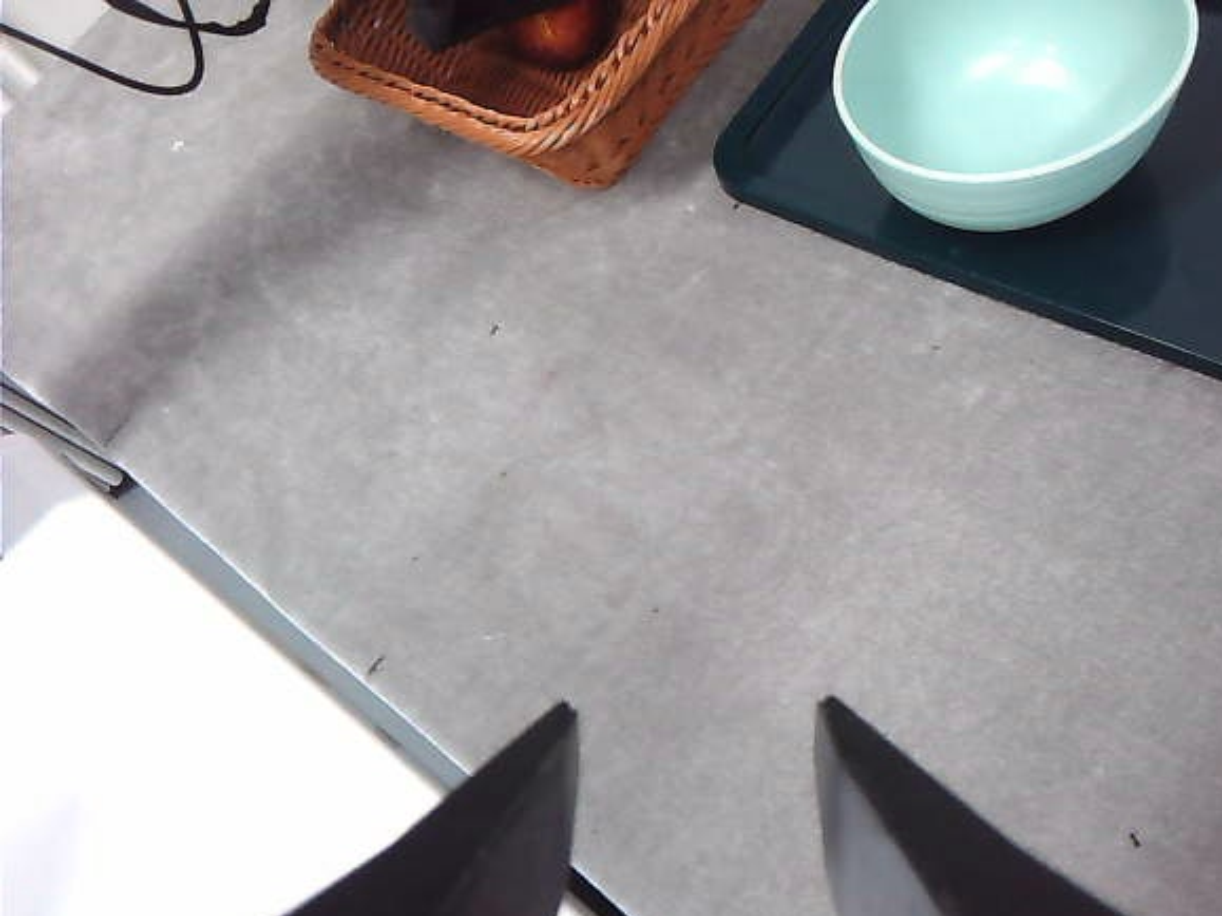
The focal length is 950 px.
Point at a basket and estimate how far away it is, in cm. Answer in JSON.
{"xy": [579, 125], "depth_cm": 38.3}
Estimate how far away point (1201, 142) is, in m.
0.357
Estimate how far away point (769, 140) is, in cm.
42.7
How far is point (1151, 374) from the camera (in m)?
0.327
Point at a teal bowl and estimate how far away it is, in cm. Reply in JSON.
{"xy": [997, 115], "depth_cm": 38.7}
